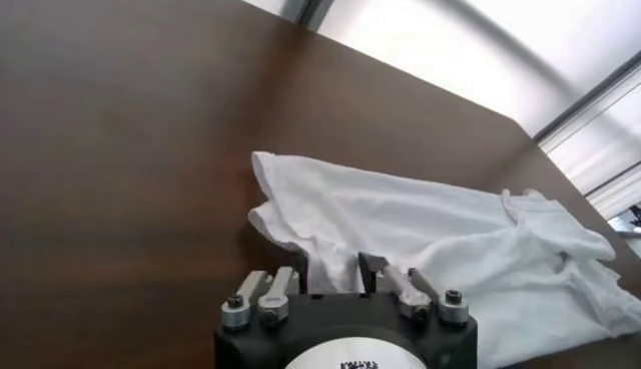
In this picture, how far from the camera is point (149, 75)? 13.6 inches
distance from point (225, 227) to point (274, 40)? 13.0 inches
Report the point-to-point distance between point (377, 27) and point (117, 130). 22.9 inches
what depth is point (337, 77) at 21.0 inches
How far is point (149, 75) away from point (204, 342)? 10.7 inches
